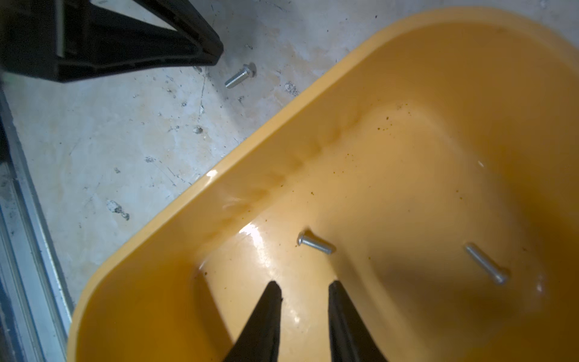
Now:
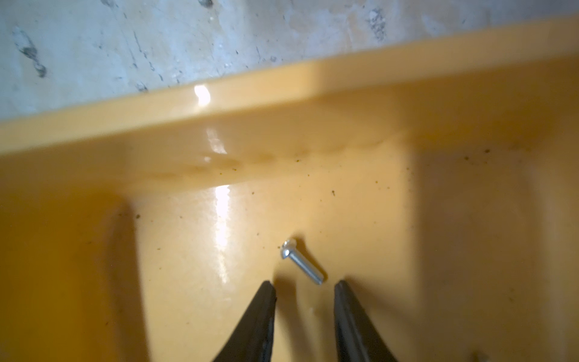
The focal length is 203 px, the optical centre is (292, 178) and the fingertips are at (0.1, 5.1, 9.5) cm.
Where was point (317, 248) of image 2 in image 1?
[319, 231]
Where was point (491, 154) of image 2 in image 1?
[391, 118]
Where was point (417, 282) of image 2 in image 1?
[392, 218]
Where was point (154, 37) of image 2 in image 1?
[179, 164]
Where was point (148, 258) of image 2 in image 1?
[221, 297]
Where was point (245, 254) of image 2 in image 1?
[277, 262]
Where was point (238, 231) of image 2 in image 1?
[267, 249]
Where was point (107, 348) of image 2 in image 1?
out of view
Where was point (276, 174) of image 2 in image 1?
[274, 201]
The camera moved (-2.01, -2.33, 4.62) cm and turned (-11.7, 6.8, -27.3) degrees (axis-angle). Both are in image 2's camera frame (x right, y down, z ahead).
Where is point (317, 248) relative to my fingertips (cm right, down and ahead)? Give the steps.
Match in image 1: (319, 231)
Lens distortion: small
Without the rotation = (319, 231) rotated by (11.7, -6.8, 27.3) degrees = (278, 190)
Disparity in y = 190 - 248 = -58 px
Pixels from centre = 190 - 178 = 12 px
Depth = (focal length * move down - pixels from centre * move ahead) / disparity = (203 * (-2.33) - 12 * 4.62) / (-58) = (-472.99 - 55.44) / (-58) = -528.43 / (-58) = 9.1 cm
Right of the camera ≈ 1.1 cm
Down from the camera ≈ 2.9 cm
From the fingertips = (right, down, depth) - fingertips = (1.1, 2.9, 9.1) - (0.1, 5.1, 9.5) = (1.0, -2.2, -0.4) cm
Between the fingers? no
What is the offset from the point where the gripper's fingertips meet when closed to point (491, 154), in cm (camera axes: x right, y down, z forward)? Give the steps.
Match in image 1: (391, 118)
Lens distortion: small
Without the rotation = (391, 118) rotated by (11.7, -6.8, 27.3) degrees = (394, 125)
Disparity in x = 394 - 491 = -97 px
Pixels from centre = 394 - 292 = 102 px
Depth = (focal length * move right - pixels from centre * move ahead) / disparity = (203 * (-2.01) - 102 * 4.62) / (-97) = (-408.03 - 471.24) / (-97) = -879.27 / (-97) = 9.1 cm
Right of the camera = (x - centre x) * depth / focal length = (491 - 292) * 9.1 / 203 = 8.9 cm
Down from the camera = (y - centre y) * depth / focal length = (154 - 178) * 9.1 / 203 = -1.1 cm
From the fingertips = (right, down, depth) - fingertips = (8.9, -1.1, 9.1) - (0.1, 5.1, 9.5) = (8.8, -6.2, -0.4) cm
Between the fingers? no
